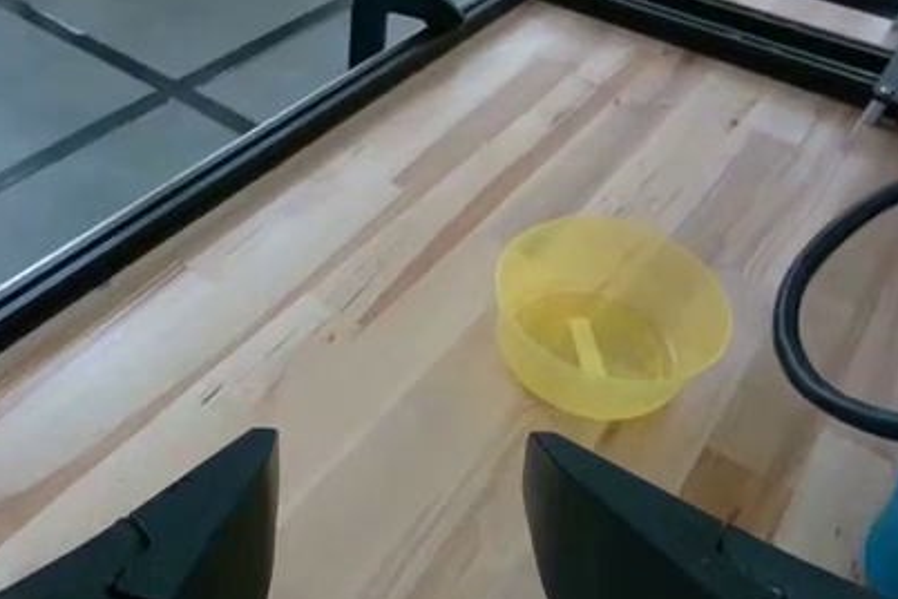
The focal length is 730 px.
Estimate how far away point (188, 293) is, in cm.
42.4
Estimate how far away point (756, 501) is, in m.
0.341
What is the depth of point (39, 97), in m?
2.132
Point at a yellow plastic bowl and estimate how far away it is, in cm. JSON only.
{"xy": [610, 318], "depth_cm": 41.1}
